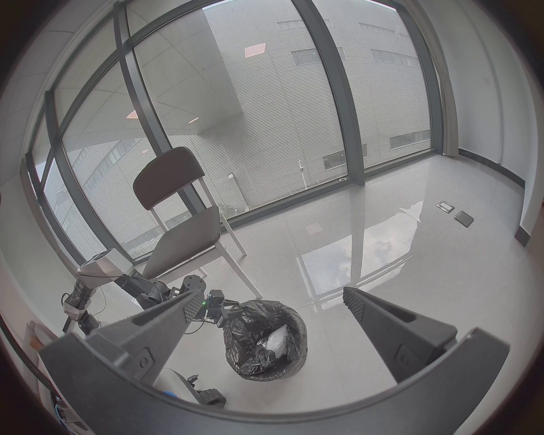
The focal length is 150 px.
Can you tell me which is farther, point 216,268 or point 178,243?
point 216,268

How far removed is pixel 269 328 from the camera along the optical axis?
40.9 cm

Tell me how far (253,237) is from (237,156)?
26.29 inches

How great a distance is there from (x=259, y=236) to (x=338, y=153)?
3.351ft

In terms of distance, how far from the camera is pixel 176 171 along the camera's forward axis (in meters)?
0.642

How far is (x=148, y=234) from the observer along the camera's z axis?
4.287 ft

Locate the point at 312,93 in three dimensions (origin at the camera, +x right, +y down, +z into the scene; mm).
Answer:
(329, -992, 937)

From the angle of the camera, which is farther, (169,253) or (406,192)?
(406,192)

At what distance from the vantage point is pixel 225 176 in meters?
1.196

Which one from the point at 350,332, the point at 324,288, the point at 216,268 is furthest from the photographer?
the point at 216,268

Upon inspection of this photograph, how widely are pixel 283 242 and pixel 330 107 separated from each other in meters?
1.167

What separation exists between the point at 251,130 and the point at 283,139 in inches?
10.46

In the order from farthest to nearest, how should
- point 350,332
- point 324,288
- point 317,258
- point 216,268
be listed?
point 216,268 > point 317,258 > point 324,288 > point 350,332

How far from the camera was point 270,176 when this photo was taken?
4.087 feet

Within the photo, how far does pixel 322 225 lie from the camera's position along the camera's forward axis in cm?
99.3

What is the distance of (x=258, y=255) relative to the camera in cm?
98.1

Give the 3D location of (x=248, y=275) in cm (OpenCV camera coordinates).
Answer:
(-14.5, 35.8, 86.0)

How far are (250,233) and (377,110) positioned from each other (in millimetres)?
1642

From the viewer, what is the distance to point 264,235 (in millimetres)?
1141

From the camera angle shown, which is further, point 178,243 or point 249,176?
point 249,176

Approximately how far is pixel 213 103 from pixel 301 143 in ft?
2.541

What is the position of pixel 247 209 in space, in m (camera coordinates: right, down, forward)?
(-0.231, -0.076, 1.372)

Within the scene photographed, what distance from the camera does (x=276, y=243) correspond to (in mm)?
1016
